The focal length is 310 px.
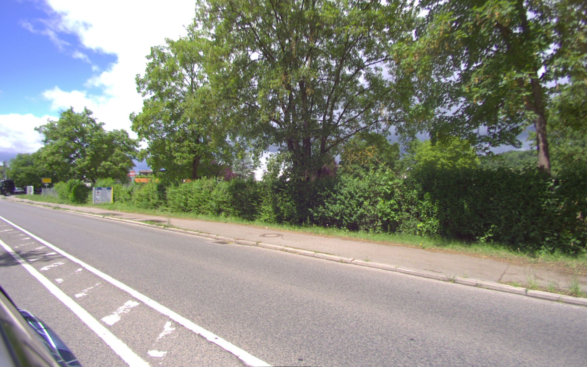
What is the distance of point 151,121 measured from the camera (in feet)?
59.1

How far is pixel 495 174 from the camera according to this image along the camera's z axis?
26.4 ft

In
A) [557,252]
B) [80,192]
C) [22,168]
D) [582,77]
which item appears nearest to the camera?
[582,77]

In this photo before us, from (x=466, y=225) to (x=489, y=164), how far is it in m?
1.71

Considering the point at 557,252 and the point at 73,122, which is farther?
the point at 73,122

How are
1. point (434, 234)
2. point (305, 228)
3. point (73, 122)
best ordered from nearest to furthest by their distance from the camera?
1. point (434, 234)
2. point (305, 228)
3. point (73, 122)

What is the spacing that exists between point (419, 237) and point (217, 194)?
10.8 meters

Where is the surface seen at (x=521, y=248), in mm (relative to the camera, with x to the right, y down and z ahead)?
(5613, 1551, 7363)

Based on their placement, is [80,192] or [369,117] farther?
[80,192]

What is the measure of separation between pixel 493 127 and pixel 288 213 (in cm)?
774

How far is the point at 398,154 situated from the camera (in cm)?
1359

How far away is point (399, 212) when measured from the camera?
978 cm

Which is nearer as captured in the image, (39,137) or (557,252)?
(557,252)

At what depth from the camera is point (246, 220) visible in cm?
1427

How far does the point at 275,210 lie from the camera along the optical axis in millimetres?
13245

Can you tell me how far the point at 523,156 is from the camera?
8.33 metres

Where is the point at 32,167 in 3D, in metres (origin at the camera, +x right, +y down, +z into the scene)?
(-51.52, -2.87, 61.37)

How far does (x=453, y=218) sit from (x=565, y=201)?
2436 mm

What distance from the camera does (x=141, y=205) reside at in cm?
2185

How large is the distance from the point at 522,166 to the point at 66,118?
38.2m

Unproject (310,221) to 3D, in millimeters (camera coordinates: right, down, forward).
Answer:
(828, 1460, 11724)

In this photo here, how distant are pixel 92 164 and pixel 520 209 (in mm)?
35382

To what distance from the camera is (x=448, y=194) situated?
28.7ft
